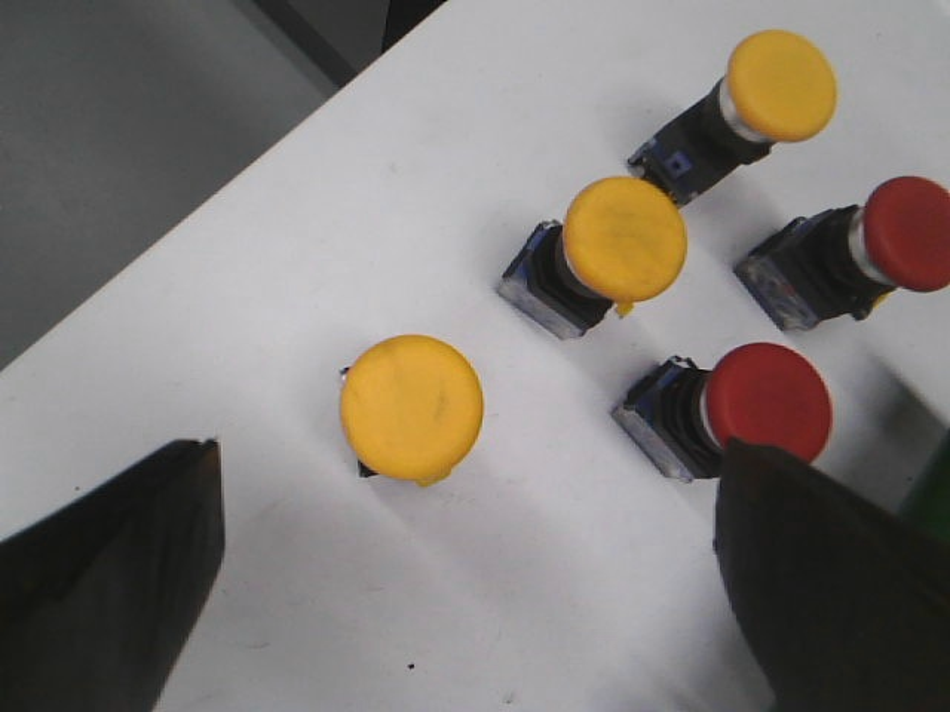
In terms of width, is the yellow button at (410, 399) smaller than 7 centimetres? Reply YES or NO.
YES
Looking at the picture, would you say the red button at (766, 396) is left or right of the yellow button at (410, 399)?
right
